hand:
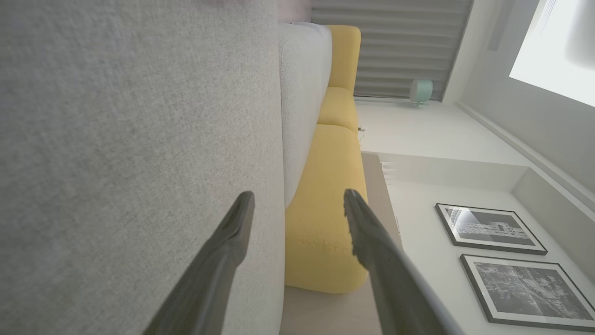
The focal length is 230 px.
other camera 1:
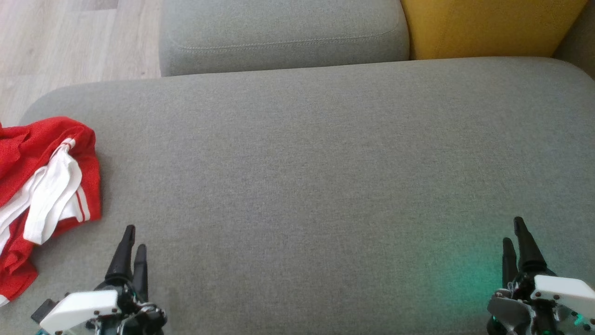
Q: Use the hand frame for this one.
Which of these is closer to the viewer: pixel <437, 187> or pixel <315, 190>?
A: pixel <315, 190>
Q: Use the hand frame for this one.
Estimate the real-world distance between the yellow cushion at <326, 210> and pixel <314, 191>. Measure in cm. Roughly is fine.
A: 12
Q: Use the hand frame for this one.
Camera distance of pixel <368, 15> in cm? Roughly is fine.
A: 309
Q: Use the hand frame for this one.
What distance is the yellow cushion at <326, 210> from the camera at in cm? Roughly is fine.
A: 91
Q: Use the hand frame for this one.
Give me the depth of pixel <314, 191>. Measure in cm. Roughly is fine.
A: 100
